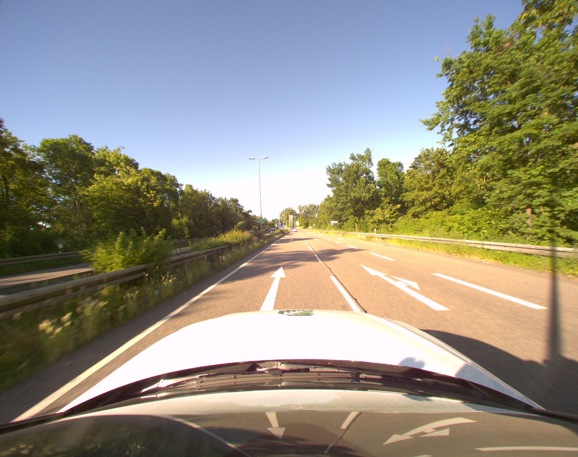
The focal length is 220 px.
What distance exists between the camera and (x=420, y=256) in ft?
36.2

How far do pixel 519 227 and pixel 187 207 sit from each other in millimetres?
43934

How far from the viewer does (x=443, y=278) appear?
6197 mm

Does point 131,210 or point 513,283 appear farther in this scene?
point 131,210

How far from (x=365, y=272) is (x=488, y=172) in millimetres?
8321

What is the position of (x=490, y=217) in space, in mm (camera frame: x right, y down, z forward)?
(11032, -514, 12068)

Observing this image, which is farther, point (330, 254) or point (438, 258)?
point (330, 254)

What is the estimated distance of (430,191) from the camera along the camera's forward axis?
108ft

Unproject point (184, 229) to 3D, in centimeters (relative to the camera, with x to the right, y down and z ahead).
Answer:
(-1704, 32, 3386)

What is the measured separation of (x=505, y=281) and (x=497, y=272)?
1.21 m

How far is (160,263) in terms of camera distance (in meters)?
5.79

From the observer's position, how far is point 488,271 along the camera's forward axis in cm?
709

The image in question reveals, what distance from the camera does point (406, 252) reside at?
12710 mm

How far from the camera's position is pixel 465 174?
11.5m

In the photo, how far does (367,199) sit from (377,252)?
2430 cm

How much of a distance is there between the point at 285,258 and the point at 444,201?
3206 cm

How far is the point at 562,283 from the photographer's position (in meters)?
5.47

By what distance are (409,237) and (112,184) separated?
95.4 feet

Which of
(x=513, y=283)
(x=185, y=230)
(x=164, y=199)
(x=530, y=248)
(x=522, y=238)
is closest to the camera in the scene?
(x=513, y=283)

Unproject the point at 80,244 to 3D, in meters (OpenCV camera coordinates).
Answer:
(-19.47, 1.57, 19.83)

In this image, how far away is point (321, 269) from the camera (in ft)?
26.7

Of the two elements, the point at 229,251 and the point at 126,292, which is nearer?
the point at 126,292

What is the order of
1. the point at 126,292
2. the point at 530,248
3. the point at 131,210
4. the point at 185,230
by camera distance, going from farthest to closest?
the point at 185,230, the point at 131,210, the point at 530,248, the point at 126,292
